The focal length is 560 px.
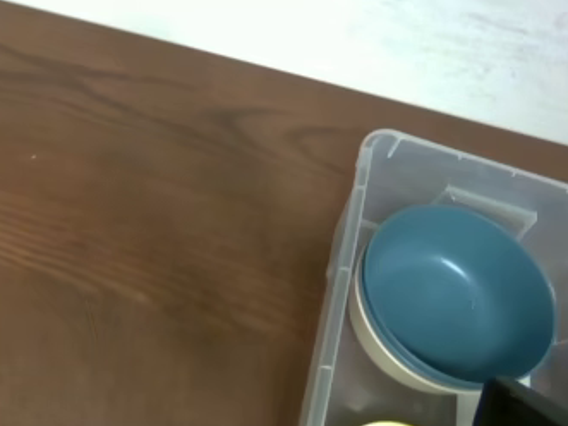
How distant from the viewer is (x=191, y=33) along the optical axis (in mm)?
693

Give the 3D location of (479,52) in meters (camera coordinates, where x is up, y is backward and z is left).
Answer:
(0.181, -0.666, -0.216)

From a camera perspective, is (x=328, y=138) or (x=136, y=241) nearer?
(x=136, y=241)

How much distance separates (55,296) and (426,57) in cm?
49.4

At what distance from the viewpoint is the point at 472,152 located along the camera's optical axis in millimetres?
732

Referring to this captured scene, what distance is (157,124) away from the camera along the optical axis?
2.094 feet

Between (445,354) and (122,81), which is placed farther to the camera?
(122,81)

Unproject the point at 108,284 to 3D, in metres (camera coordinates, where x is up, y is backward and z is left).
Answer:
(-0.070, -0.527, 0.172)

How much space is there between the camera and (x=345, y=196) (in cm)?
65.1

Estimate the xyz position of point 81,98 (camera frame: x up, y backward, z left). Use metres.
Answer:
(0.135, -0.631, 0.239)

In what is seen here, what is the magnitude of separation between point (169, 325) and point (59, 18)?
1.429 feet

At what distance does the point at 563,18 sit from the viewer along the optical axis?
61.6 cm

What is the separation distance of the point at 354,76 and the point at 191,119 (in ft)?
0.704

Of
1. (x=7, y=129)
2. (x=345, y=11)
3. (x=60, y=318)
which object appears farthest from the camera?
(x=345, y=11)

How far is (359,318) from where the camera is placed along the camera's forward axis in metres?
0.501

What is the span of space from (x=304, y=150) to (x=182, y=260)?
0.680 feet

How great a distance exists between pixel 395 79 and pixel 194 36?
256 mm

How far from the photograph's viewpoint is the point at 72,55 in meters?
0.661

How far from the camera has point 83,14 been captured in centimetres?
68.7

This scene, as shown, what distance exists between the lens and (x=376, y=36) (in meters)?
0.664

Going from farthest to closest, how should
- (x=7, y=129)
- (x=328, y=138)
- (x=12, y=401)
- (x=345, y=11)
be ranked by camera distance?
(x=328, y=138), (x=345, y=11), (x=7, y=129), (x=12, y=401)

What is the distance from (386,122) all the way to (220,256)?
29.1 centimetres
